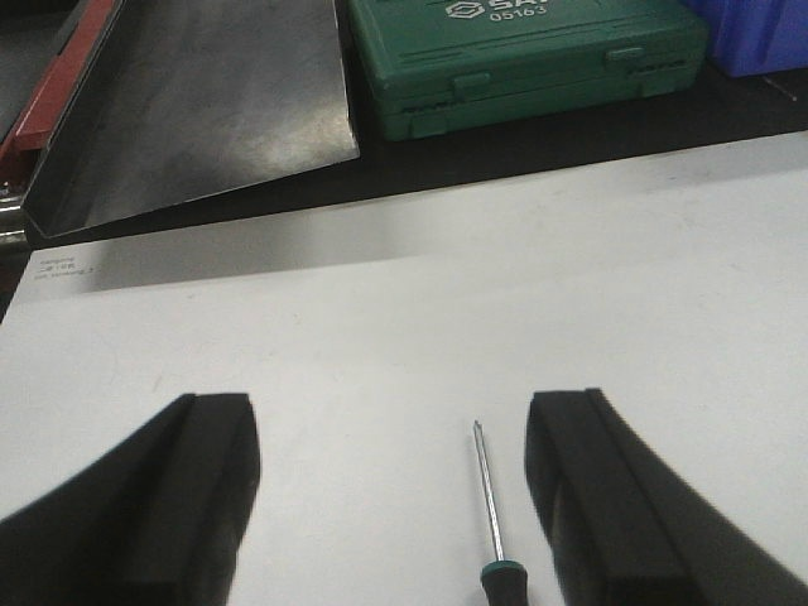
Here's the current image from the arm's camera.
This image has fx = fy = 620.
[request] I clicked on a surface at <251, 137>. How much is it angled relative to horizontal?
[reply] 8 degrees
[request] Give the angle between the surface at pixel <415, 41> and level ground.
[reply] 2 degrees
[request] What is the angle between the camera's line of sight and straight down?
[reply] 43 degrees
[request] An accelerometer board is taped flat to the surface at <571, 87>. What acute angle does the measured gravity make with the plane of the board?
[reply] 2 degrees
